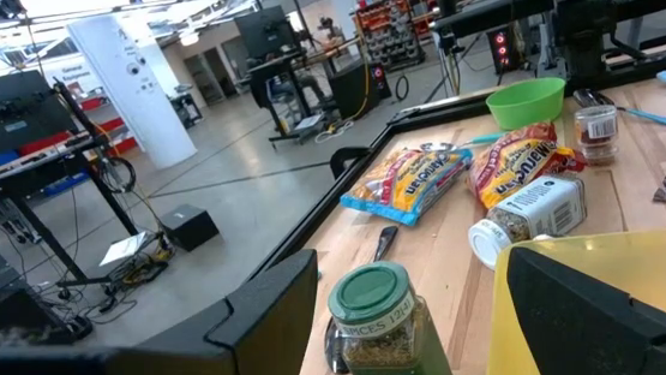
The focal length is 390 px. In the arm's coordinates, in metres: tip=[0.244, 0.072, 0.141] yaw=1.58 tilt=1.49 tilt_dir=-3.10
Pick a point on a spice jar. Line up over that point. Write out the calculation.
Spice jar: pixel (377, 325)
Spot straight below the gripper: below the picture
Gap right in the picture ≈ -0.037 m
Gap up in the picture ≈ 0.060 m
Picture right, in the arm's axes = (cos(yaw), sin(yaw)) = (cos(1.58), sin(1.58)) = (-0.009, 1.000)
Picture up, in the arm's axes = (-sin(yaw), cos(yaw)) = (-1.000, -0.009)
Move = gap right × picture right + gap up × picture up = -0.037 × (-0.009, 1.000) + 0.060 × (-1.000, -0.009) = (-0.060, -0.038) m
Goal = tip + move = (0.244, 0.072) + (-0.060, -0.038) = (0.184, 0.034) m
Distance to move = √((-0.060)² + (-0.038)²) = 0.071 m
Lined up before the move (within 0.02 m)? 0.071 ≥ 0.02, so no
